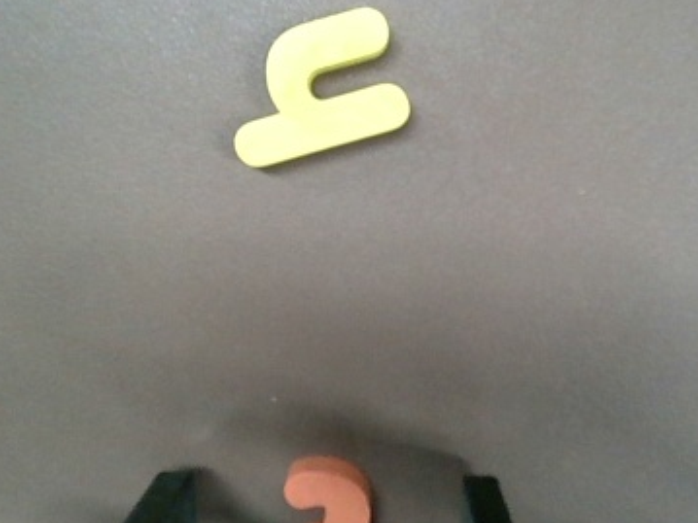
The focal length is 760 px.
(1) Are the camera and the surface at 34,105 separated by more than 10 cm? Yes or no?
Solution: Yes.
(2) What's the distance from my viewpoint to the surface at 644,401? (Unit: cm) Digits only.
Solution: 15.5
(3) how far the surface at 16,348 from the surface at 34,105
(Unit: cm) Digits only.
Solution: 5.0
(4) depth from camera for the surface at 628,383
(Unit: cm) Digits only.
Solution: 15.4
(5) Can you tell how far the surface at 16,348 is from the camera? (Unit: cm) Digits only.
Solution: 16.0
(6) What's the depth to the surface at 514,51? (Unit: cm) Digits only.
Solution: 14.5
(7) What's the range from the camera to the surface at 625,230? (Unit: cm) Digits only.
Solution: 15.0
